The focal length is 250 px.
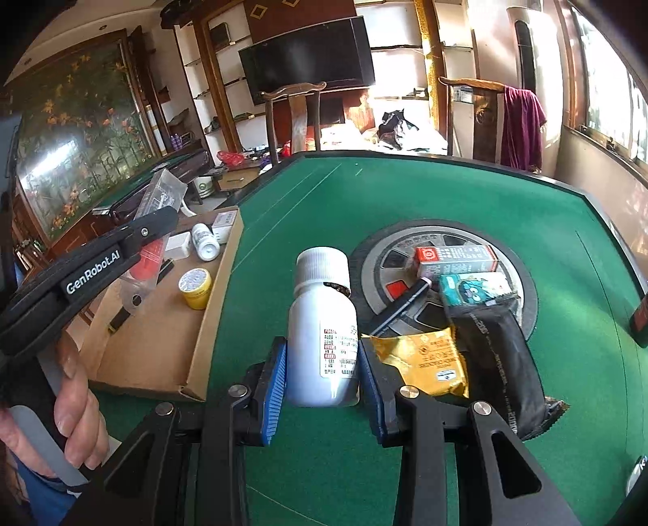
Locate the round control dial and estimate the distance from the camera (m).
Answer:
[523,279], 0.228 m

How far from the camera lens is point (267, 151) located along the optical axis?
7.683ft

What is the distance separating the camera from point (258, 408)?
0.071 meters

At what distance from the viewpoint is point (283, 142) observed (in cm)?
236.6

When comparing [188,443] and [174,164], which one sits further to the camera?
[174,164]

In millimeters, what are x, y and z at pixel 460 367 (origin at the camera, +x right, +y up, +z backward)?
(107, -67, -159)

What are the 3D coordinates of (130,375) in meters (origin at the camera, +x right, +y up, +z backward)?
(-0.227, -0.115, -0.218)

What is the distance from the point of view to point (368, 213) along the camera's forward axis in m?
0.383

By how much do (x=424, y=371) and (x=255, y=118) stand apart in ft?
9.520

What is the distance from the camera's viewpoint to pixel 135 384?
210 mm

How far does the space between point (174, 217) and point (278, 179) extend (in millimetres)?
454

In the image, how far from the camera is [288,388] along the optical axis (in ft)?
0.333

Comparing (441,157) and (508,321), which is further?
(441,157)

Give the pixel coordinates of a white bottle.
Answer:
[322,324]

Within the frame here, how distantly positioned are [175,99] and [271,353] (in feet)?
12.250

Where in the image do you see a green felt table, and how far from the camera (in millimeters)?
[405, 194], 411 millimeters

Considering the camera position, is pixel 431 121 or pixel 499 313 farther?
pixel 431 121

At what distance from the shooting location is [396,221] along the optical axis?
354mm

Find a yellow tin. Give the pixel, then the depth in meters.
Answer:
(197, 288), 0.262 meters

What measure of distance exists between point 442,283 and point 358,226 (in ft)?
0.558

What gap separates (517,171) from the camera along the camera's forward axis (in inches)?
17.06
